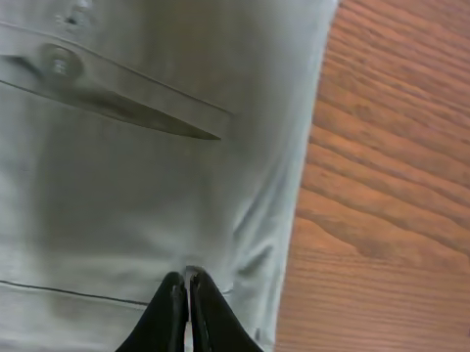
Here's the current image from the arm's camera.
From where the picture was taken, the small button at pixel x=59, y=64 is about 117 mm away.
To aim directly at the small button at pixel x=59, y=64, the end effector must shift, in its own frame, up.
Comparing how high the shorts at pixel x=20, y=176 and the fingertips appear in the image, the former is higher.
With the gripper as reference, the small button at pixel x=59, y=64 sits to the left.
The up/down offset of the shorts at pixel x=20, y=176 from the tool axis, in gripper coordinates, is 20 mm up.
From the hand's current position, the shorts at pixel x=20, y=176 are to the left.
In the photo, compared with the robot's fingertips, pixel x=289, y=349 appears lower.
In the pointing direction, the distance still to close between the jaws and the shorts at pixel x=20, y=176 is 36 mm.
